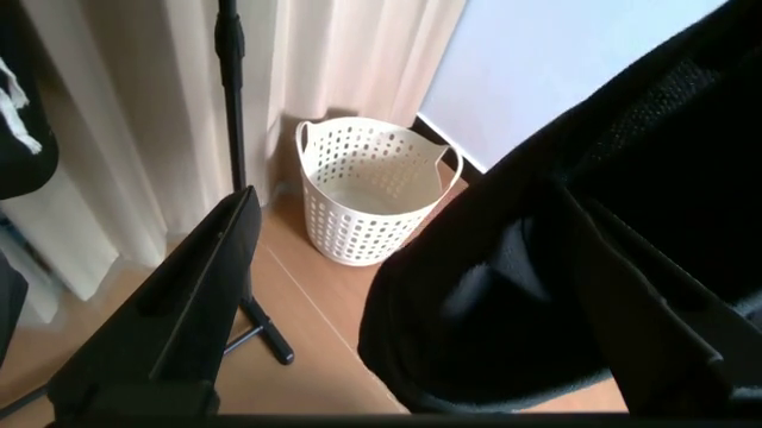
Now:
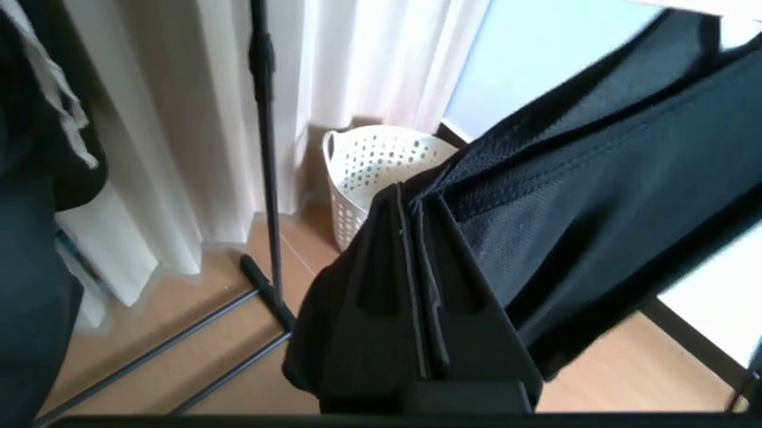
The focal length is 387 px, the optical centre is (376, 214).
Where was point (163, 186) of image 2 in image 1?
[123, 173]
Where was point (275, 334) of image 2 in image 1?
[244, 329]
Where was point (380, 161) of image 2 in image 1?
[354, 153]
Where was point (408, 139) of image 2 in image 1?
[384, 132]
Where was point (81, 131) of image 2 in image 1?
[20, 111]
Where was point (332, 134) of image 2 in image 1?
[306, 125]
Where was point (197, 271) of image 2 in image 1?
[160, 264]
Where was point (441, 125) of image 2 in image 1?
[417, 119]
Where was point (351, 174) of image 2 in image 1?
[325, 166]
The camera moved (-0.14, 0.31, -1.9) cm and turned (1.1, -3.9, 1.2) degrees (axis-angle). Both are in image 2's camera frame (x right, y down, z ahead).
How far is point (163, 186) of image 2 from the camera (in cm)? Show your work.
Match in image 1: (123, 173)
Lens distortion: small
Without the rotation = (123, 173) rotated by (-1.1, 3.9, -1.2) degrees = (159, 187)
Parallax in x = 159 − 163 = -4 px, too small to triangulate
Depth ≈ 85.5 cm
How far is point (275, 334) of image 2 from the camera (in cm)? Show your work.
Match in image 1: (244, 329)
Lens distortion: small
Without the rotation = (244, 329) rotated by (-1.1, 3.9, -1.2) degrees = (275, 337)
Parallax in y = 337 − 334 = 3 px, too small to triangulate
Depth ≈ 106.1 cm
